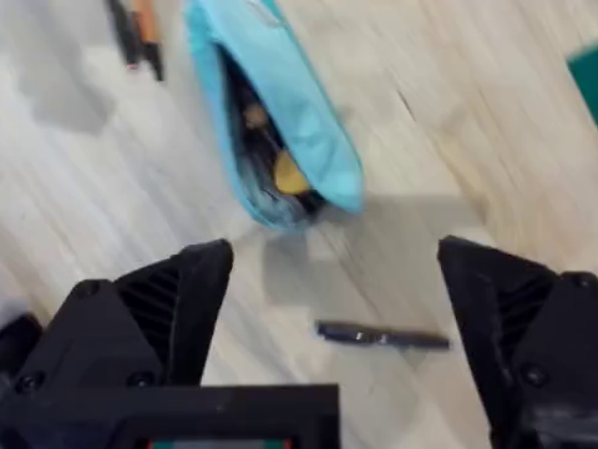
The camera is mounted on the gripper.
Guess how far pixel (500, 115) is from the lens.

about 416 mm

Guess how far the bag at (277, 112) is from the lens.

about 338 mm

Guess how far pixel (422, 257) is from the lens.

about 433 mm

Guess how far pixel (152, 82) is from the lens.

about 431 mm

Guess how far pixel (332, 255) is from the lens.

about 437 mm

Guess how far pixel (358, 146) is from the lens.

about 425 mm

